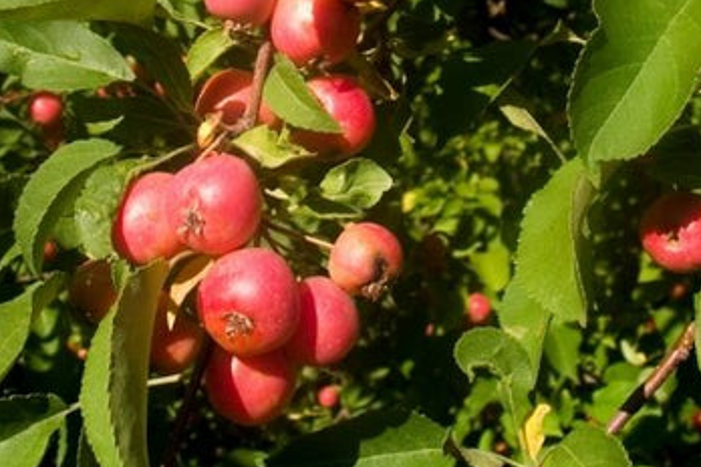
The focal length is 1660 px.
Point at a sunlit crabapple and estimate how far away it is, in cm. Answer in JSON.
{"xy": [250, 300], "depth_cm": 46.9}
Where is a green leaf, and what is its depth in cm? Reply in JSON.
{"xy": [21, 3], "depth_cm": 47.7}
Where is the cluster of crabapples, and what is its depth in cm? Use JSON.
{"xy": [222, 184], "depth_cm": 47.5}
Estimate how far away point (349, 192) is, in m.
0.52
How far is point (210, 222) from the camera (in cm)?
47.4
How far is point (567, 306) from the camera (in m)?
0.51
